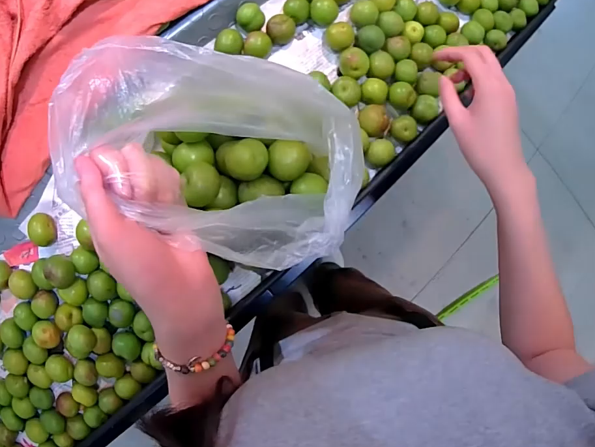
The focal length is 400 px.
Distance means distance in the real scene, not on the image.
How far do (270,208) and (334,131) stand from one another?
7.2 centimetres

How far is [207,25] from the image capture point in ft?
1.427

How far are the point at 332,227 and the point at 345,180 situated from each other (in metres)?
0.034

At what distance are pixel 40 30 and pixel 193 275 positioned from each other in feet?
1.098

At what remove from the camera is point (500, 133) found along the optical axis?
0.302 metres

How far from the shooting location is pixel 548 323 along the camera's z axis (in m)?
0.320

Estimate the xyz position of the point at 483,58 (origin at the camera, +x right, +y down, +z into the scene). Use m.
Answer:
(0.164, -0.142, 0.305)

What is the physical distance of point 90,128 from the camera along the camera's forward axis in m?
0.210

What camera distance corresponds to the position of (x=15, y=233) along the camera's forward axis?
1.377 feet

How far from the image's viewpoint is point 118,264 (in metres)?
0.214

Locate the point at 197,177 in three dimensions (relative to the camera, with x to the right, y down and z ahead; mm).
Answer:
(-81, -36, 317)

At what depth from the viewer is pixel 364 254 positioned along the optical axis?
1.482 meters

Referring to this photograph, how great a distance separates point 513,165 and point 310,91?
7.40 inches

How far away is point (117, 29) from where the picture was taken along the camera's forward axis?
0.381 metres

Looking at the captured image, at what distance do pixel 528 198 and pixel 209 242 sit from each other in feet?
0.868

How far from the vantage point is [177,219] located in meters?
0.242

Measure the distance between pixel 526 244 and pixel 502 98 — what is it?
0.132 metres

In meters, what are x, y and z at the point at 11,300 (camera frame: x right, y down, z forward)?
(-0.373, 0.115, 0.422)
